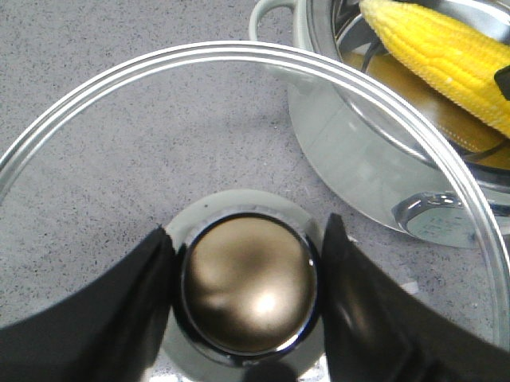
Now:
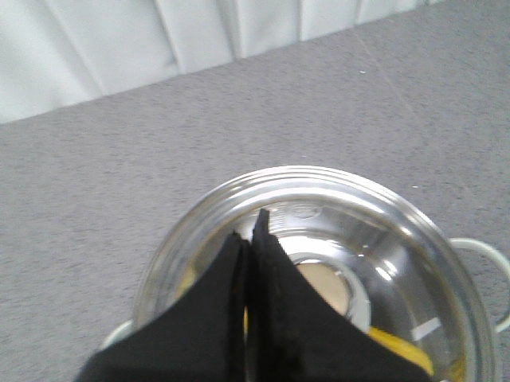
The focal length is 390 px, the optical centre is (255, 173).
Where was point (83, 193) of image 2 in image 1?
out of view
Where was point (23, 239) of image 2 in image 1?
out of view
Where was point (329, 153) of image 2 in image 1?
out of view
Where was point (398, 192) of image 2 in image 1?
out of view
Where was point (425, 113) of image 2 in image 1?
out of view
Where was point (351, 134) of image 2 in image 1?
out of view
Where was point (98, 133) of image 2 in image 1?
out of view
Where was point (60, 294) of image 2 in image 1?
[170, 26]
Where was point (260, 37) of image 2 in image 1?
out of view
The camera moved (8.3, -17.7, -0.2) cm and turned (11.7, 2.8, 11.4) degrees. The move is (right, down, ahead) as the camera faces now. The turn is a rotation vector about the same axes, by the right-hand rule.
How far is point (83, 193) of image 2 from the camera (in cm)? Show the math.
Same point in image 1: out of view, so can't triangulate
Depth by eye ≈ 49.3 cm
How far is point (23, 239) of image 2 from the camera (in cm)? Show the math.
Same point in image 1: out of view, so can't triangulate
Depth by eye ≈ 46.6 cm
